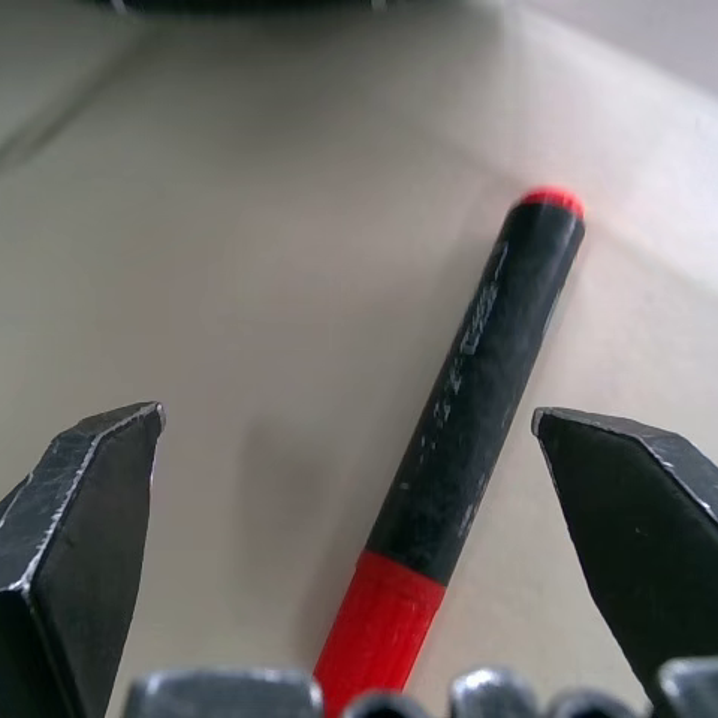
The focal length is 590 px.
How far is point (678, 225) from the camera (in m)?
0.147
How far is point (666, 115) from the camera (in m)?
0.157
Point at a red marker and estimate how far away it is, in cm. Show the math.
Pixel: (471, 404)
Opposite edges: (411, 439), (491, 472)
Size in pixels = √((491 - 411)² + (472 - 439)²) = 87 px
Actual size ≈ 1.7 cm
Depth = focal length × actual size / size in pixels = 590 × 1.7 / 87 = 11.5 cm
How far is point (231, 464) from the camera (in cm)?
12.8
